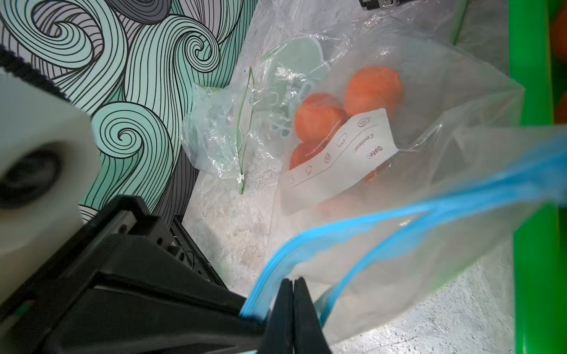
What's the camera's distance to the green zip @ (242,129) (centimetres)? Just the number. 47.7
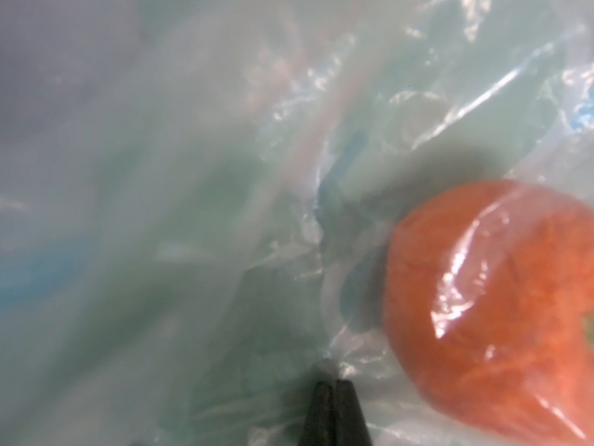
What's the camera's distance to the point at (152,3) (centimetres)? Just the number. 7.8
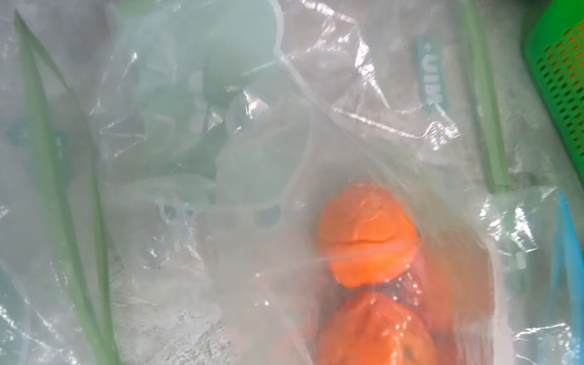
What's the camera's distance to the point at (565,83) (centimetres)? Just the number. 29.8
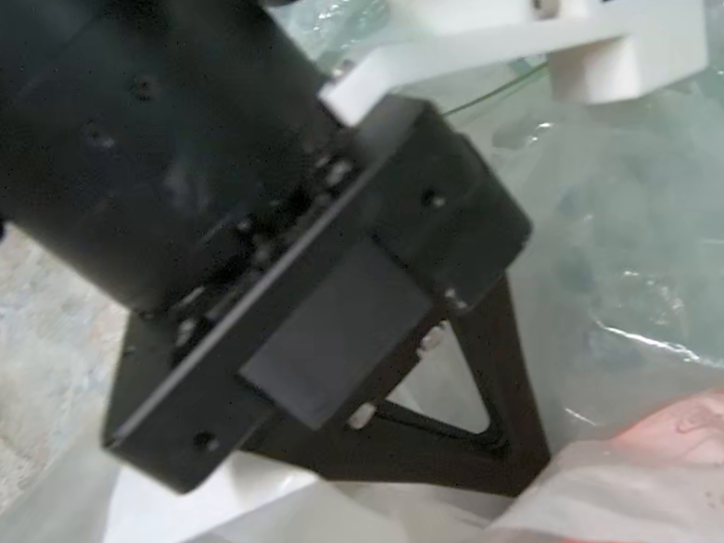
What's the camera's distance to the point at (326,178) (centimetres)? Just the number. 10.4
